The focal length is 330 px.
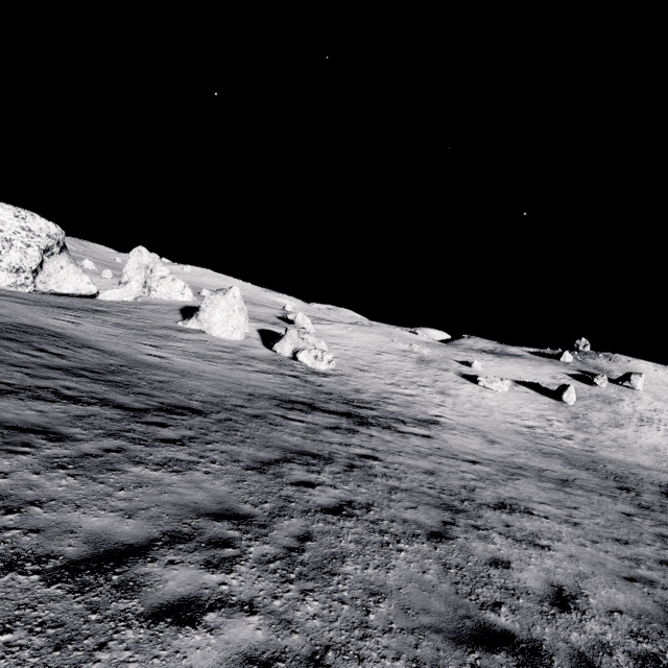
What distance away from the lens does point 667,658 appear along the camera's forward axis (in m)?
5.04

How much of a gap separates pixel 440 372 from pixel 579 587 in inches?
1308

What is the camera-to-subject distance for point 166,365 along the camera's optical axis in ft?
51.3

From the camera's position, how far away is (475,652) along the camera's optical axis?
4117mm

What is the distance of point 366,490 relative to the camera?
26.8 ft

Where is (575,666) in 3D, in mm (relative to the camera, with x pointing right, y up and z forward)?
(3148, -4331, 4352)

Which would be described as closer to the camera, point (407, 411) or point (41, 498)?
point (41, 498)

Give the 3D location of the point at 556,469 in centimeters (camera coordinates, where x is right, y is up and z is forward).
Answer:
(1137, -690, 1705)

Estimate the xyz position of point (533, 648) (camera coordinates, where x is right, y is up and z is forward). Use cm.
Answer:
(267, -420, 446)

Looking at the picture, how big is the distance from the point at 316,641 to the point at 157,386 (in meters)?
10.5

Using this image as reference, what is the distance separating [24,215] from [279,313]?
3038 centimetres

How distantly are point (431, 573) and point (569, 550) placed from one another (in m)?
4.75

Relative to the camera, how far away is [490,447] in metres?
18.2

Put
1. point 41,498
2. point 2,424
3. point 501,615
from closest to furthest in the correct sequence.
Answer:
point 41,498 < point 501,615 < point 2,424

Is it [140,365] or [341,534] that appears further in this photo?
[140,365]

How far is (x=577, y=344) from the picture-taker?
7575 centimetres

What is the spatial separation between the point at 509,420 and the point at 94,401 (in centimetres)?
3086

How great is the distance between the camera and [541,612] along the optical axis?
17.4 feet

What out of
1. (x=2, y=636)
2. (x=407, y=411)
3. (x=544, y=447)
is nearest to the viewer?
(x=2, y=636)

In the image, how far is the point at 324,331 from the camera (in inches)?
1813

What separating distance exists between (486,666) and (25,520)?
5871mm

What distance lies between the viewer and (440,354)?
4862 centimetres

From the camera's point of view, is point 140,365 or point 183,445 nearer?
point 183,445
